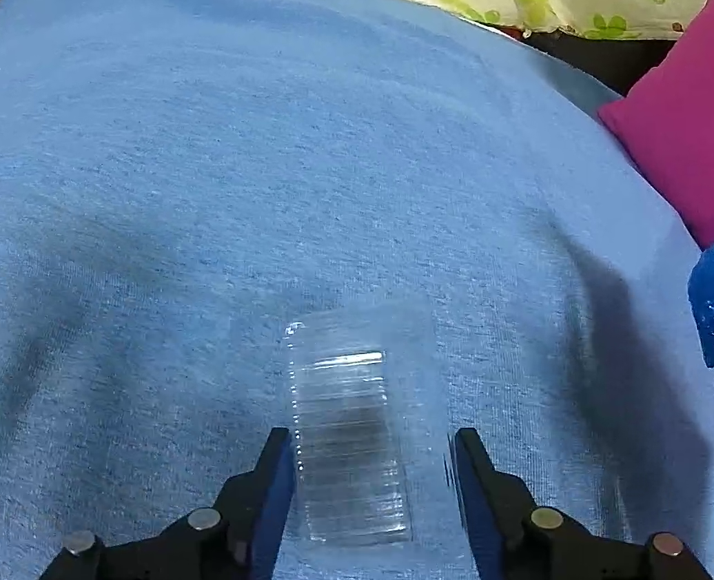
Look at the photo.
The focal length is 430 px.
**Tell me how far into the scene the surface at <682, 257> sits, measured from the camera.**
30.1 centimetres

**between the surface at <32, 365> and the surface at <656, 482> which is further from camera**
The surface at <656, 482>

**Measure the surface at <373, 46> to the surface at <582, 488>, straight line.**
35.4 centimetres

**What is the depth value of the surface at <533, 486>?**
15.0 centimetres

